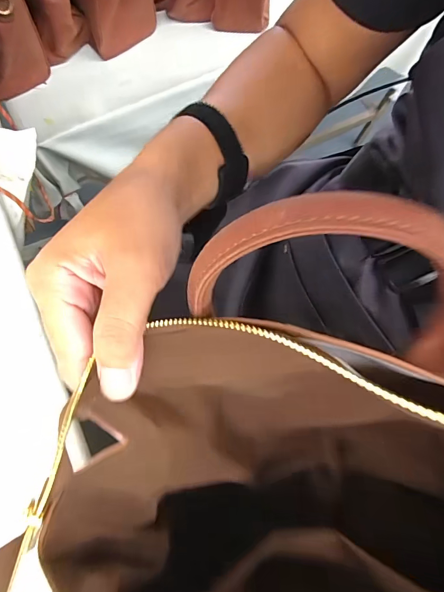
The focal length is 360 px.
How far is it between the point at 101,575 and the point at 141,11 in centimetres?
77.0

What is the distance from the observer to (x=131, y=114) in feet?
2.068

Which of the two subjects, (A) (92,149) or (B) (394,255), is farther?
(A) (92,149)

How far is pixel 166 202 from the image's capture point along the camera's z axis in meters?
0.183

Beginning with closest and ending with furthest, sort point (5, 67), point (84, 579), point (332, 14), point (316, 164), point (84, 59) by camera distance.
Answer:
1. point (84, 579)
2. point (332, 14)
3. point (316, 164)
4. point (5, 67)
5. point (84, 59)

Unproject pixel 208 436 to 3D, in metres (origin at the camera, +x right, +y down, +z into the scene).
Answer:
(-0.011, 0.077, 0.195)

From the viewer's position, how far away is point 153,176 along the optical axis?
0.630ft

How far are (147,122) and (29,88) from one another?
22.0 cm

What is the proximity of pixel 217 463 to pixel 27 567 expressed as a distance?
10.0 cm

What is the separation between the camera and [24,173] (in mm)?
328

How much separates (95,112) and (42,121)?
9.5 cm

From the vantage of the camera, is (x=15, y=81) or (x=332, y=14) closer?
(x=332, y=14)

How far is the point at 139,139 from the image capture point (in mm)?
695

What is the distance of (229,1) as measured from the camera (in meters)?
0.642

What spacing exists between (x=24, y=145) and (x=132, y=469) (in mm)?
335

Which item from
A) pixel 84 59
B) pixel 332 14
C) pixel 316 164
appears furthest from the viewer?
pixel 84 59

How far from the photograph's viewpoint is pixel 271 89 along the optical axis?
297mm

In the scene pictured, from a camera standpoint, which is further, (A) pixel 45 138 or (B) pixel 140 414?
(A) pixel 45 138

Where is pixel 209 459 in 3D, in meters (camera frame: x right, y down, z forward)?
(-0.010, 0.087, 0.192)

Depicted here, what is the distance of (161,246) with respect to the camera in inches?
6.49

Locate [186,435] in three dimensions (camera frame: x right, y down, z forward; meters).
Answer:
(-0.021, 0.072, 0.183)

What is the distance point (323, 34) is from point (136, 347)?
283mm

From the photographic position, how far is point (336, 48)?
0.294m
